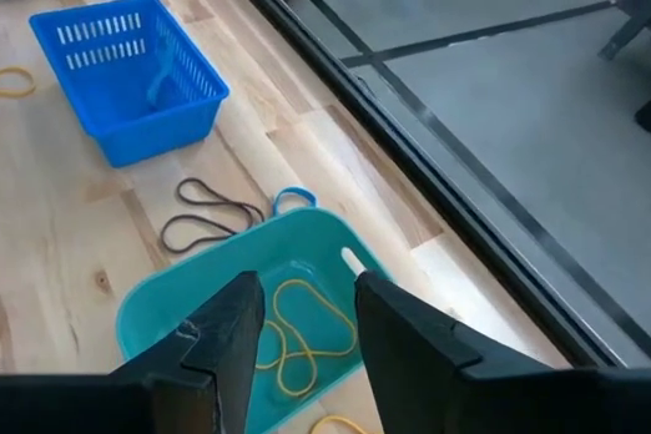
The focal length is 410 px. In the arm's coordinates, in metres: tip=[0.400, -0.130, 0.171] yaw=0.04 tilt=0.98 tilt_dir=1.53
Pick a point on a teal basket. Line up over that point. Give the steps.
Teal basket: at (293, 247)
Where the gripper would land: (258, 413)
Error right in the image ≈ 0.020 m
Error up in the image ≈ 0.106 m
Image right, in the arm's axes = (cos(yaw), sin(yaw)) = (cos(0.04), sin(0.04)) = (0.999, 0.040)
Image up, in the arm's axes = (-sin(yaw), cos(yaw)) = (-0.040, 0.999)
Move = error right × image right + error up × image up = 0.020 × (0.999, 0.040) + 0.106 × (-0.040, 0.999) = (0.016, 0.107) m
New position = tip + move = (0.400, -0.130) + (0.016, 0.107) = (0.416, -0.023) m
Distance to move = √(0.016² + 0.107²) = 0.108 m
Already lined up (within 0.02 m)? 0.108 ≥ 0.02, so no
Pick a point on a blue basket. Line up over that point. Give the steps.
Blue basket: at (146, 91)
Where the gripper would land: (258, 413)
Error right in the image ≈ -0.115 m
Error up in the image ≈ 0.276 m
Image right, in the arm's axes = (cos(yaw), sin(yaw)) = (cos(0.04), sin(0.04)) = (0.999, 0.040)
Image up, in the arm's axes = (-sin(yaw), cos(yaw)) = (-0.040, 0.999)
Move = error right × image right + error up × image up = -0.115 × (0.999, 0.040) + 0.276 × (-0.040, 0.999) = (-0.126, 0.271) m
New position = tip + move = (0.400, -0.130) + (-0.126, 0.271) = (0.274, 0.141) m
Distance to move = √((-0.126)² + 0.271²) = 0.299 m
Already lined up (within 0.02 m)? 0.299 ≥ 0.02, so no
